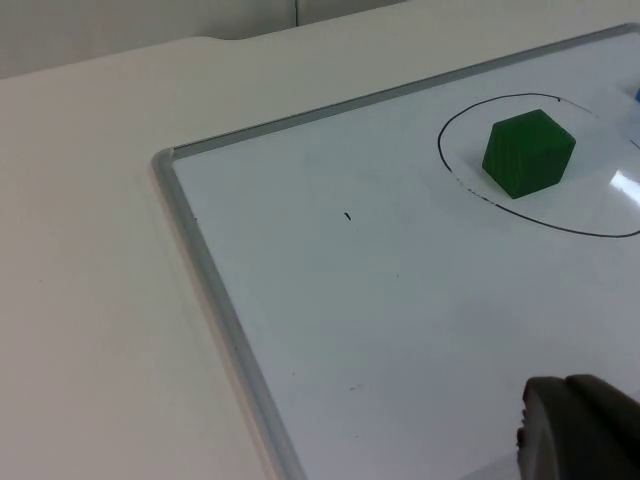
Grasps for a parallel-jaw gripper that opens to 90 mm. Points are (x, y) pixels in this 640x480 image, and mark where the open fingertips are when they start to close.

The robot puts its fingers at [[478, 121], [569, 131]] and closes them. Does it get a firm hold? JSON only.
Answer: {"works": false, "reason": "slips"}

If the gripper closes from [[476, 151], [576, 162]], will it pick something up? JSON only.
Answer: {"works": true}

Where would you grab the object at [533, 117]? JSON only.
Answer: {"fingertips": [[475, 161], [577, 159]]}

